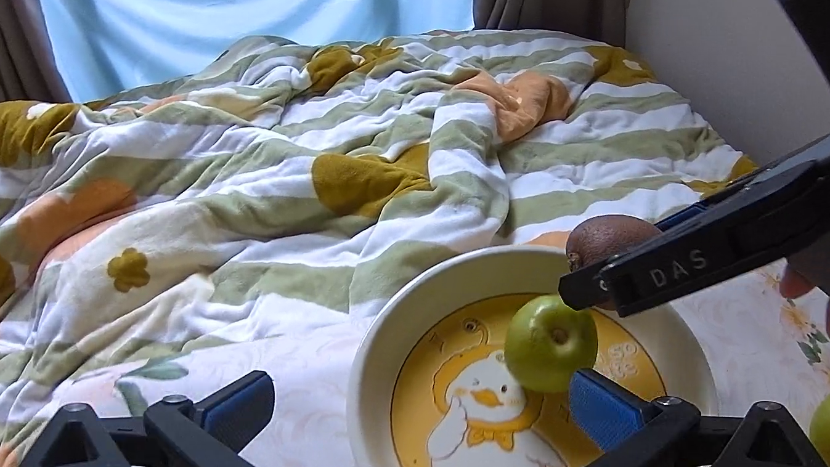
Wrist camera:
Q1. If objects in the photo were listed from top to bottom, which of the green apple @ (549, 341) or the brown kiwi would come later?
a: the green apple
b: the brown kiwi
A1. a

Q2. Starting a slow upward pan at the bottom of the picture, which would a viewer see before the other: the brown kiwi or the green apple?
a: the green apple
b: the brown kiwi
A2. a

